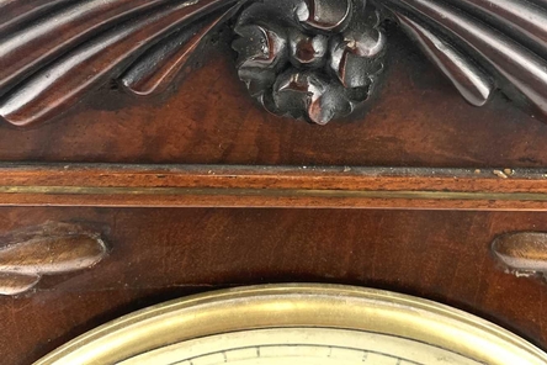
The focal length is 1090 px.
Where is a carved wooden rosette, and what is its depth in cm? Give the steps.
Pixel: (309, 51)
Opposite edges: (233, 45), (383, 54)
Span in pixels = √((383 - 233)² + (54 - 45)²) = 150 px
Actual span ≈ 5.0 cm
Depth = focal length × actual span / span in pixels = 1090 × 5.0 / 150 = 36.3 cm
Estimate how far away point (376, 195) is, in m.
0.385
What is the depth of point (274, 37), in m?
0.359
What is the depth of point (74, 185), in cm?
38.1
